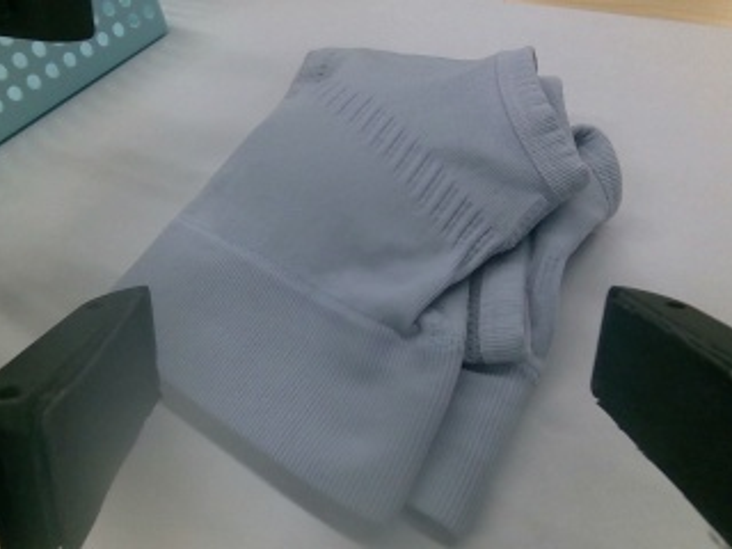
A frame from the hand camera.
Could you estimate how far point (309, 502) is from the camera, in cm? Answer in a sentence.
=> Point (309, 502) sits 15.7 cm from the camera.
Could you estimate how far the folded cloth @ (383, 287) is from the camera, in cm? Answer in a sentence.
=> The folded cloth @ (383, 287) sits 16.4 cm from the camera.
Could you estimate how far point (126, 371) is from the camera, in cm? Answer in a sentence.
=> Point (126, 371) sits 7.6 cm from the camera.
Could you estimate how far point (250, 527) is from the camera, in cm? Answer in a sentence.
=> Point (250, 527) sits 15.4 cm from the camera.
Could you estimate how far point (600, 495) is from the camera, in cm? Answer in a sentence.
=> Point (600, 495) sits 15.1 cm from the camera.
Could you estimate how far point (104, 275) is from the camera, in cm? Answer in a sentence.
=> Point (104, 275) sits 22.8 cm from the camera.
